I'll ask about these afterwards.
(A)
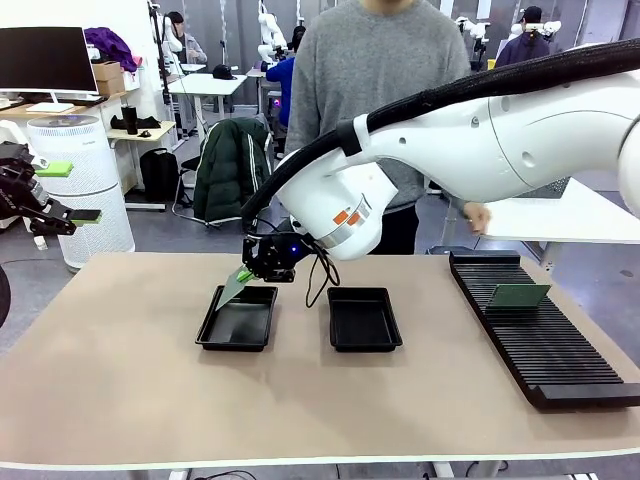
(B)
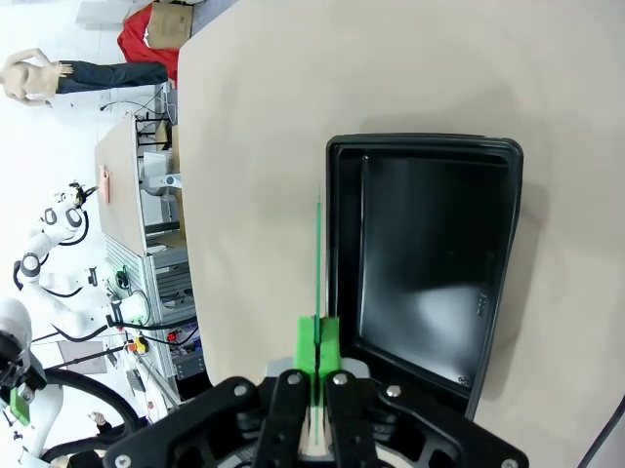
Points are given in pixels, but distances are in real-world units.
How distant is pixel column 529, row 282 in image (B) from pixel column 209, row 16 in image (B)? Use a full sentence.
The estimated distance from pixel column 529, row 282 in image (B) to pixel column 209, row 16 in image (B) is 2634 millimeters.
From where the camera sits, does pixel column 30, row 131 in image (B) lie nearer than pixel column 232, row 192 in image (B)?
No.
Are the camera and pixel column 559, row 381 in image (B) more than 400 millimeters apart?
No.
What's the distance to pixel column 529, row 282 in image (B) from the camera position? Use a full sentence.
The distance from the camera to pixel column 529, row 282 in image (B) comes out to 184 millimeters.
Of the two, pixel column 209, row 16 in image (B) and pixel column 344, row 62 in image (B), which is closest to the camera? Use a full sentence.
Of pixel column 209, row 16 in image (B) and pixel column 344, row 62 in image (B), nearest the camera position is pixel column 344, row 62 in image (B).
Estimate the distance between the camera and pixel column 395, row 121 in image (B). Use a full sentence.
Pixel column 395, row 121 in image (B) has a depth from the camera of 235 millimeters.
